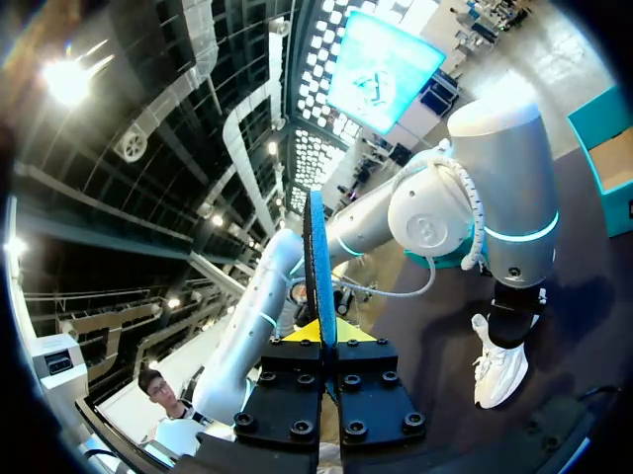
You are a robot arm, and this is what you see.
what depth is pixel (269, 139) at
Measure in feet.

~22.1 ft

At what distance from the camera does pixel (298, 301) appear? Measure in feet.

~10.5 ft

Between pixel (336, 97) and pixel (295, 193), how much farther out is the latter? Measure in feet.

~20.8 ft

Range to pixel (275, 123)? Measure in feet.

~20.6 ft

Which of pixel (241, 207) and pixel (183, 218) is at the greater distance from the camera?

pixel (241, 207)

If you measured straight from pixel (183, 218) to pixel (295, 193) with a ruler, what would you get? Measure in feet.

~14.0 ft

